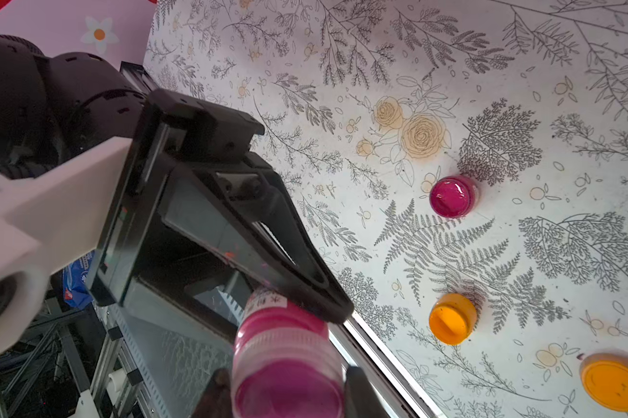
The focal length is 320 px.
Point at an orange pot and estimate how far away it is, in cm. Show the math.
Pixel: (452, 320)
Opposite edges: (439, 340), (466, 297)
Size in the image = √((466 - 439)² + (340 - 297)²) = 51 px
True size ≈ 4.2 cm
Depth = focal length · true size / size in the image = 320 · 4.2 / 51 = 26.4 cm
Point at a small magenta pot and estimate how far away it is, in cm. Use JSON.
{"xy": [452, 196], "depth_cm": 26.0}
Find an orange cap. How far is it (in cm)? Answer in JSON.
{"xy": [615, 381], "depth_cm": 22.4}
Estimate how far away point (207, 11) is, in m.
0.479
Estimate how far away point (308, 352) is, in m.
0.086
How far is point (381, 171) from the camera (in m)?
0.329
